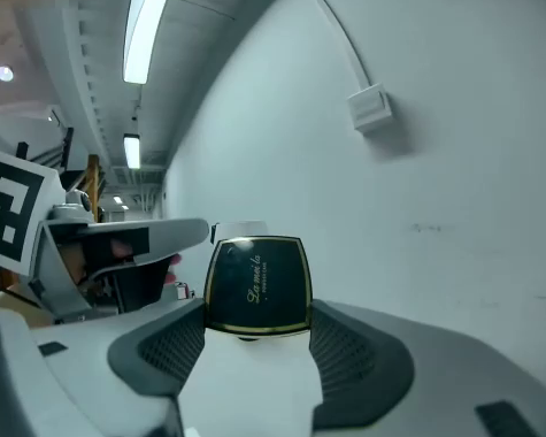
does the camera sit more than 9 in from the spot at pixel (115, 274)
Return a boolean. False
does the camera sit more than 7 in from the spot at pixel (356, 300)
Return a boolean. True
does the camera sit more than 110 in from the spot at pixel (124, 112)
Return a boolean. False
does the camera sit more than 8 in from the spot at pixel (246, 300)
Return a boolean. False
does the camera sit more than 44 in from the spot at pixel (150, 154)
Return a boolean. True
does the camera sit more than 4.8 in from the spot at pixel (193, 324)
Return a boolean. False
